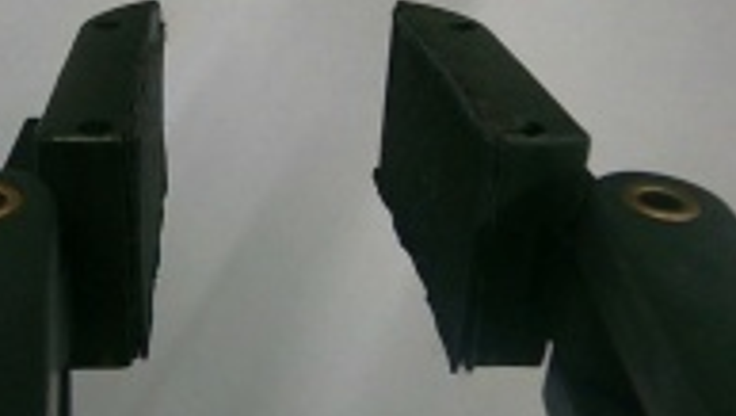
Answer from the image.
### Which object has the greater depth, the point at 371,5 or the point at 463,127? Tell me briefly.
The point at 371,5, by depth.

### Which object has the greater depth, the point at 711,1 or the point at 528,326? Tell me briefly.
The point at 711,1, by depth.

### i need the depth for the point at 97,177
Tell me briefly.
It's roughly 78 mm from the lens.

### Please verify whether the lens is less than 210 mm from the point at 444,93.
Yes

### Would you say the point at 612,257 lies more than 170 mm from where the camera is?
No

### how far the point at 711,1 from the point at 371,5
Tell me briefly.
Roughly 95 mm.

